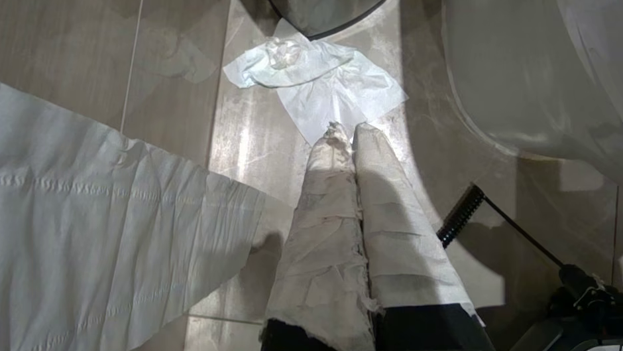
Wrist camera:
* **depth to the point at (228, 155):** 0.657m
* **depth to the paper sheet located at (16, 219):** 0.126m
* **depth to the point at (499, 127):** 0.629m
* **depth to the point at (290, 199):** 0.648m
